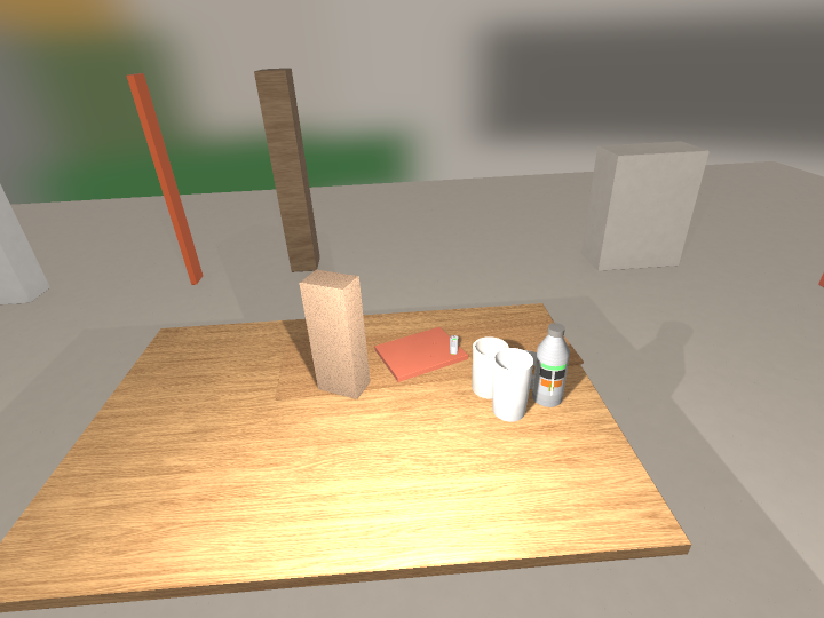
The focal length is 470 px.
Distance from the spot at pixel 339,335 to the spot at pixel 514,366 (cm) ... 34.1 centimetres
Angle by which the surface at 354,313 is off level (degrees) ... 90 deg
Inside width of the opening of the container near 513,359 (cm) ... 6.7 centimetres
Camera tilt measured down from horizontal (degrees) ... 30 deg
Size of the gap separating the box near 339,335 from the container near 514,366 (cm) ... 26.0 centimetres
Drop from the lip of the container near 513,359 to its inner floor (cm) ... 11.8 centimetres
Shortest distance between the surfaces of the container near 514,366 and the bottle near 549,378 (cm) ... 2.5 centimetres
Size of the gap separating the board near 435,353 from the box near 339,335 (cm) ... 5.2 centimetres
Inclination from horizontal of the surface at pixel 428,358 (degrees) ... 1 deg
